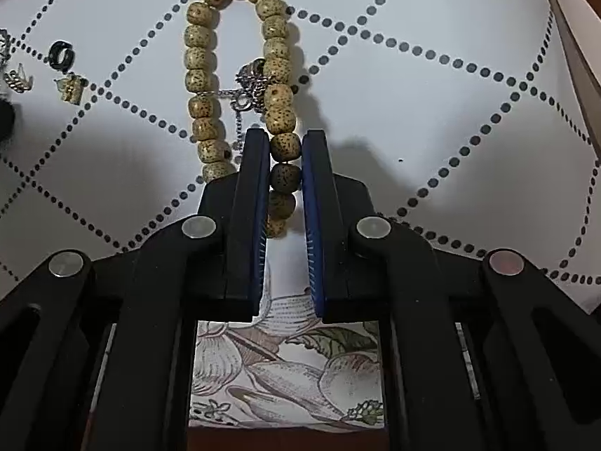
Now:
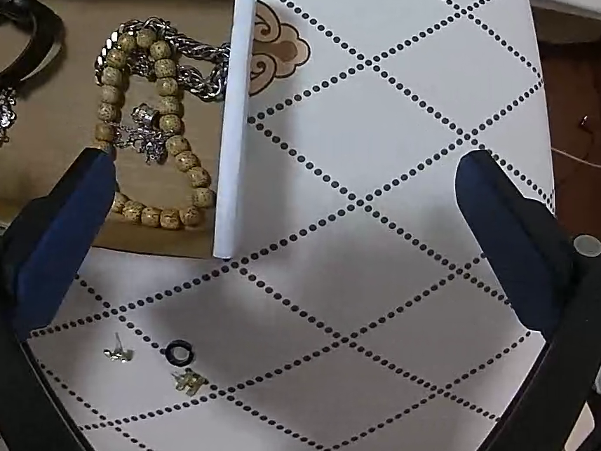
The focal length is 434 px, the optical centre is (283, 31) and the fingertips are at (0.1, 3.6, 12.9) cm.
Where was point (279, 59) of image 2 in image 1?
out of view
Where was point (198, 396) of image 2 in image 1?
[82, 105]
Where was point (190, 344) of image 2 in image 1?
[67, 44]
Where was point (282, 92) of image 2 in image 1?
out of view
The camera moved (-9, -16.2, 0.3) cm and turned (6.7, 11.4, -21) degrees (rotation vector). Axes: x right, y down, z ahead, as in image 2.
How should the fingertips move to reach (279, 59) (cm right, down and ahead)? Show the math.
Same point in image 1: out of view, so can't triangulate
Estimated depth: about 21.4 cm
Right of the camera = (x - centre x) * depth / focal length = (279 - 283) * 21.4 / 434 = -0.2 cm
Down from the camera = (y - centre y) * depth / focal length = (59 - 31) * 21.4 / 434 = 1.4 cm
From the fingertips = (right, down, depth) - fingertips = (-0.2, 1.4, 21.4) - (0.1, 3.6, 12.9) = (-0.3, -2.2, 8.5) cm
Would closing now pinch that exact spot? no
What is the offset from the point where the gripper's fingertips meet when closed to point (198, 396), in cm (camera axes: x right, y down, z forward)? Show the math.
Same point in image 1: (82, 105)
Lens distortion: too large to triangulate
Estimated depth: about 14.8 cm
Right of the camera: about -4.0 cm
Down from the camera: about 17.3 cm
From the fingertips = (right, down, depth) - fingertips = (-4.0, 17.3, 14.8) - (0.1, 3.6, 12.9) = (-4.1, 13.7, 1.9) cm
Would closing now pinch that exact spot? no
